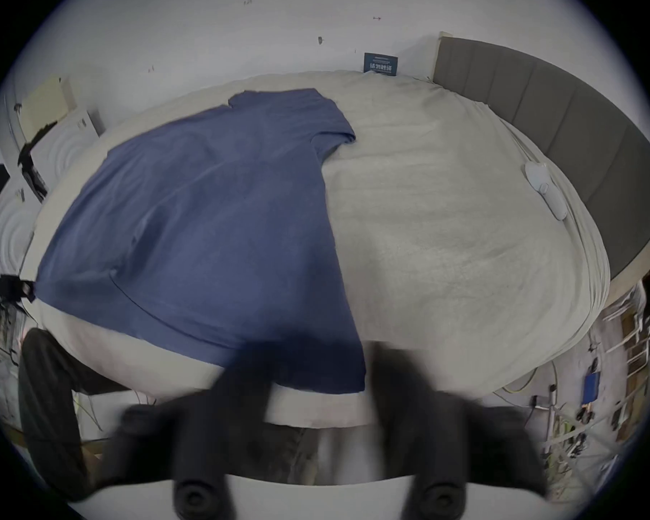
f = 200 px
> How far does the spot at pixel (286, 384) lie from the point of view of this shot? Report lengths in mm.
110 millimeters.
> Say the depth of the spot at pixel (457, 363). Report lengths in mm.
108 millimeters.
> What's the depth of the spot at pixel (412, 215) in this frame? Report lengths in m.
0.174 meters.
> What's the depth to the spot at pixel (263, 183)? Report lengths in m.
0.185 meters.
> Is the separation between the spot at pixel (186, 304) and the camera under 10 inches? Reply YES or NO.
YES.
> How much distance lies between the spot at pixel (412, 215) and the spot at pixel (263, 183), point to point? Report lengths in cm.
14.4 centimeters.
